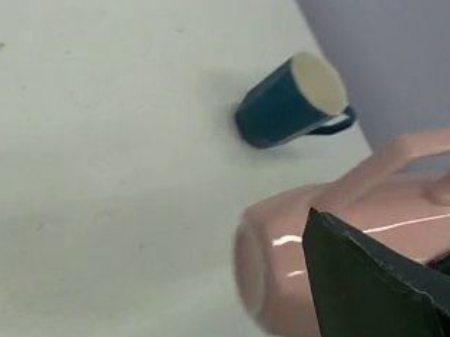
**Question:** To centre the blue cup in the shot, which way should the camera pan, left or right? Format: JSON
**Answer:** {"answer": "right"}

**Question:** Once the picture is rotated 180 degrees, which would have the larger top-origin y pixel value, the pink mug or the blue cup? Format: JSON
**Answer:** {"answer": "the blue cup"}

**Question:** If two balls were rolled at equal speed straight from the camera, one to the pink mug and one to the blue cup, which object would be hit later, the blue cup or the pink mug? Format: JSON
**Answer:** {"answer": "the blue cup"}

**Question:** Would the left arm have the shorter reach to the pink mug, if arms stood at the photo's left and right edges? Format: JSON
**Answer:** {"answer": "no"}

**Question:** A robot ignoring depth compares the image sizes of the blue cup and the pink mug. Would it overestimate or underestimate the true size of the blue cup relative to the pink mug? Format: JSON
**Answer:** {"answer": "underestimate"}

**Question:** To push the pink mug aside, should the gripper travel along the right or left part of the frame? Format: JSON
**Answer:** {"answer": "right"}

